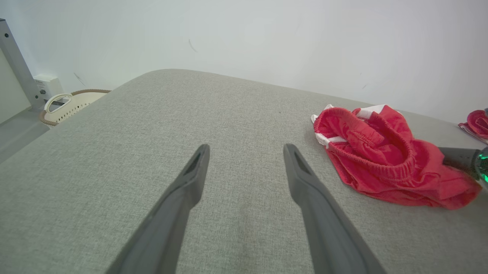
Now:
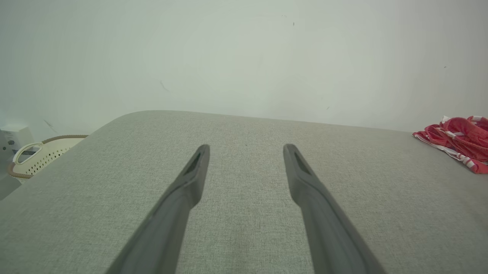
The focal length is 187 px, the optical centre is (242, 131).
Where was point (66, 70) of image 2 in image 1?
[95, 21]
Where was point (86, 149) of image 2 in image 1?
[115, 99]
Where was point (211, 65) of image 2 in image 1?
[243, 26]
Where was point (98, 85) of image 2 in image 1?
[125, 40]
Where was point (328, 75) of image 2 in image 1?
[372, 49]
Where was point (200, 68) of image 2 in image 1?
[231, 29]
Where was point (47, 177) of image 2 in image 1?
[77, 122]
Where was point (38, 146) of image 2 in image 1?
[67, 98]
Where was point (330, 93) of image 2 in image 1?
[370, 70]
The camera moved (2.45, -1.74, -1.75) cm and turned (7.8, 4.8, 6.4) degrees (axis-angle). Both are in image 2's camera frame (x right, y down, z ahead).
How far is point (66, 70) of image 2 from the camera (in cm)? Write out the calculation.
In image 1: (95, 21)
Lens distortion: too large to triangulate
Estimated depth ≈ 56.8 cm
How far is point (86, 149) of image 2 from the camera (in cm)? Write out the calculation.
In image 1: (115, 99)
Lens distortion: small
Corrected for the turn = (115, 99) rotated by (-7.8, -4.8, -6.4) degrees = (90, 139)
Shift in y = 139 - 149 = -10 px
Pixels from centre = 139 - 131 = 8 px
Depth = (focal length · move down - pixels from centre · move ahead) / shift = (187 · (-1.74) - 8 · (-1.75)) / (-10) = (-325.38 - (-14)) / (-10) = -311.38 / (-10) = 31.1 cm
